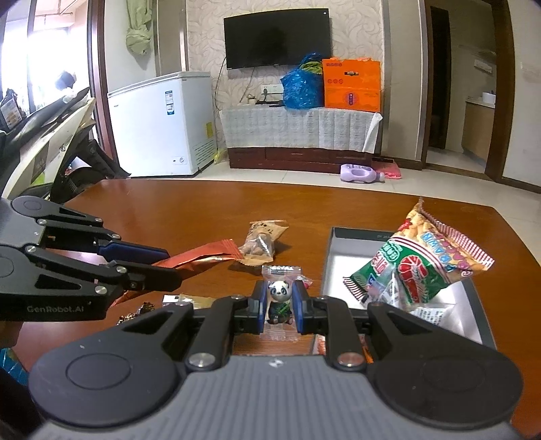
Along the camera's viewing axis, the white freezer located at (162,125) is 1.80 metres out.
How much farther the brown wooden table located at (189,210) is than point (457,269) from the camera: 0.30 metres.
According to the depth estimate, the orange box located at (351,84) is 1.48 metres from the camera.
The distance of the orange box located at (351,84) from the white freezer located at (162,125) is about 1.49 metres.
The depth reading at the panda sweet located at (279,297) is 0.13 metres.
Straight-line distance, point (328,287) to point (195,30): 2.69 metres.
